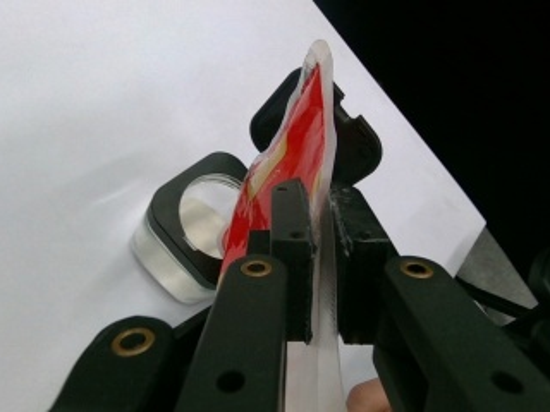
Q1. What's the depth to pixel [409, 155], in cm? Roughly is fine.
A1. ~47 cm

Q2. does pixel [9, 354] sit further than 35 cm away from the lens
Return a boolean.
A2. False

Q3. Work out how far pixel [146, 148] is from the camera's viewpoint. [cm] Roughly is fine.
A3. ~31 cm

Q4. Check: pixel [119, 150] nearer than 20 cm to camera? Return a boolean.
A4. False

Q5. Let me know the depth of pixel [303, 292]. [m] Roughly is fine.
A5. ~0.08 m

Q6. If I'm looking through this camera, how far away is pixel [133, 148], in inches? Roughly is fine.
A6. ~12 in

